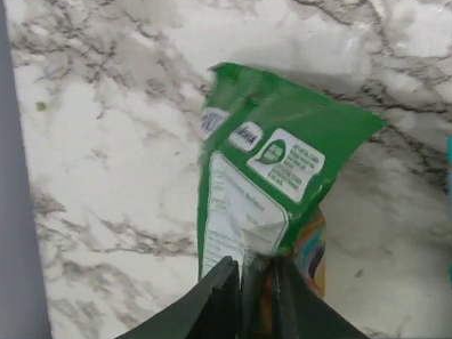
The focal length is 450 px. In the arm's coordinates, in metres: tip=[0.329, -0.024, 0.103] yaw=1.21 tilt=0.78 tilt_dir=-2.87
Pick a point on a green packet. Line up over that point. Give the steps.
Green packet: pixel (249, 175)
Spot straight below the gripper: (347, 205)
Offset right in the picture ≈ -0.004 m
Offset up in the picture ≈ 0.028 m
Picture right, in the arm's axes = (cos(yaw), sin(yaw)) = (cos(1.21), sin(1.21)) = (0.353, 0.936)
Picture up, in the arm's axes = (-sin(yaw), cos(yaw)) = (-0.936, 0.353)
Move = offset right · picture right + offset up · picture up = -0.004 · (0.353, 0.936) + 0.028 · (-0.936, 0.353) = (-0.028, 0.006) m
Target = tip + move = (0.329, -0.024) + (-0.028, 0.006) = (0.301, -0.018) m
Length of the move = √((-0.028)² + 0.006²) = 0.029 m
Already lined up (within 0.02 m)? 0.029 ≥ 0.02, so no
